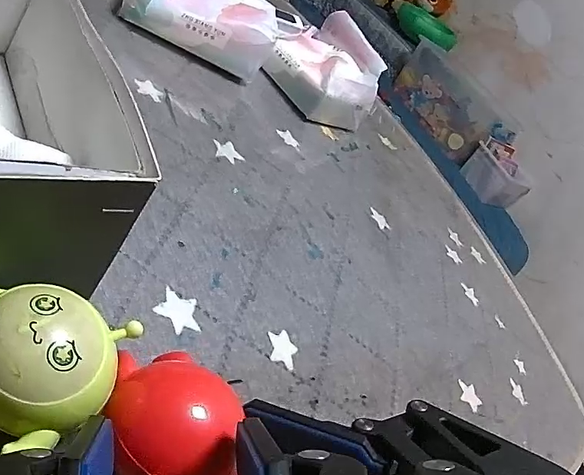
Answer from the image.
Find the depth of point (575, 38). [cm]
about 186.9 cm

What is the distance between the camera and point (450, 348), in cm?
about 40.9 cm

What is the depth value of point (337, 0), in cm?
about 229.1 cm

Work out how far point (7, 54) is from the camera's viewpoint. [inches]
about 11.8 in

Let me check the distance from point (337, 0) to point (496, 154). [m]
about 0.940 m

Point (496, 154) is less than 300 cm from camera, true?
yes

